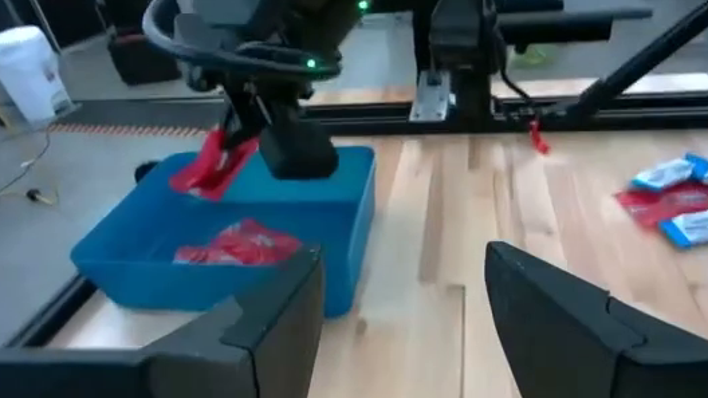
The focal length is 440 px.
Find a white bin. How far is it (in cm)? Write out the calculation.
Location: (16, 52)
Edge pixels: (4, 87), (51, 51)
Size in pixels = √((51 - 4)² + (87 - 51)²) = 59 px
Physical size ≈ 42.6 cm
Distance = focal length · physical size / size in pixels = 440 · 42.6 / 59 = 317.7 cm
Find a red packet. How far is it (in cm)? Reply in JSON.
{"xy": [692, 197], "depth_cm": 41.9}
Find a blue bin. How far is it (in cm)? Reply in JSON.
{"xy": [317, 211], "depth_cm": 49.5}
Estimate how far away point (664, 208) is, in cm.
41.7
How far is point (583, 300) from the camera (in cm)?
7.3
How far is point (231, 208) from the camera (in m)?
0.52
